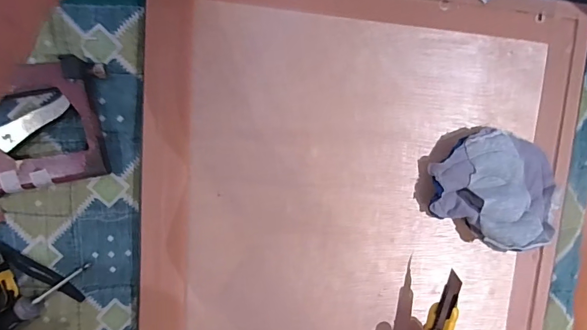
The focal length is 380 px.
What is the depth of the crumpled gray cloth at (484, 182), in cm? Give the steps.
Edge pixels: (433, 185), (555, 185)
Physical span ≈ 14.1 cm
Span in pixels = 555 - 433 = 122 px
Distance from the camera = focal length · physical span / span in pixels = 380 · 14.1 / 122 = 43.9 cm
